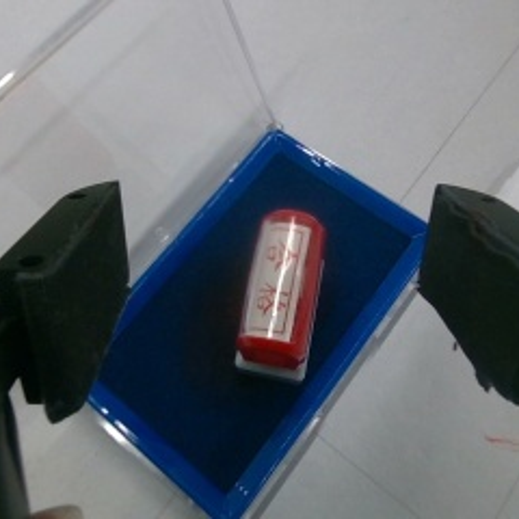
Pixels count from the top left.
Does the red cylindrical stamp measure less than 0.4 inches from side to side? nope
If you measured the red cylindrical stamp with a tape, what would you get along its longest side? It's 2.1 inches long.
Who's farther from the camera here, the shallow blue-lined box or the red cylindrical stamp? Farther: the shallow blue-lined box
Tell me how far it is between the shallow blue-lined box at (187, 379) and the red cylindrical stamp at (280, 295). It comes to 2.0 inches.
